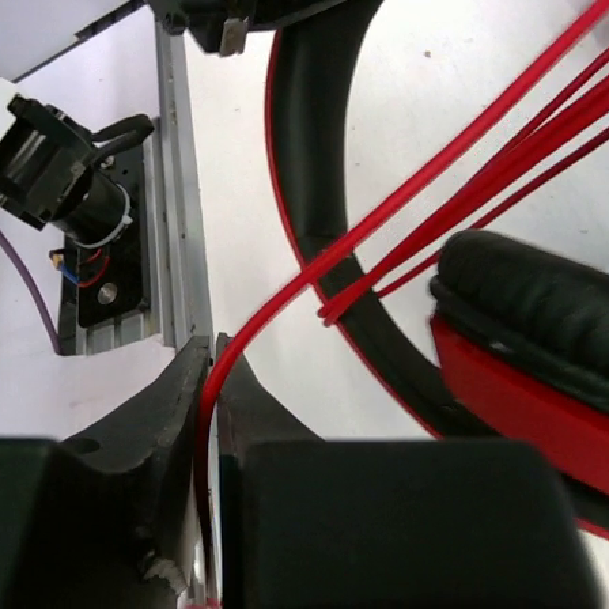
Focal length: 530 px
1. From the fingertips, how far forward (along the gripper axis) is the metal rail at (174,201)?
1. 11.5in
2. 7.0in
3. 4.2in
1.
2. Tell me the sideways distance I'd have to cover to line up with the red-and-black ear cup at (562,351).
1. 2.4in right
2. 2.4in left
1.
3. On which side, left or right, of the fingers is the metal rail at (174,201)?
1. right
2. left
2.
